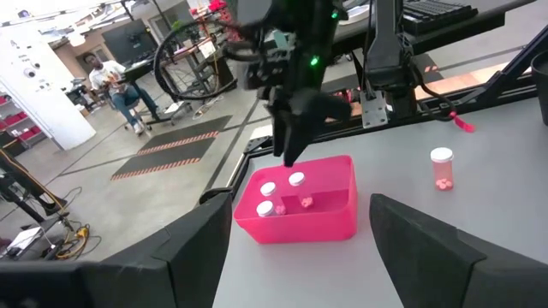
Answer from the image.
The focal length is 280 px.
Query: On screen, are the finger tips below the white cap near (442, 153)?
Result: Yes.
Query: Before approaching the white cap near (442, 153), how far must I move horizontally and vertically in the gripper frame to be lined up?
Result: 21.7 centimetres to the right, then 7.0 centimetres down.
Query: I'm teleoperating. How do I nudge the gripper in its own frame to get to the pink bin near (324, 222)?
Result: 5.5 centimetres to the right, then 16.3 centimetres down, then 23.4 centimetres forward.
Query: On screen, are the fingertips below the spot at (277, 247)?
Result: No.
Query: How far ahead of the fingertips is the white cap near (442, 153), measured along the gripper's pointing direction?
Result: 26.1 centimetres.
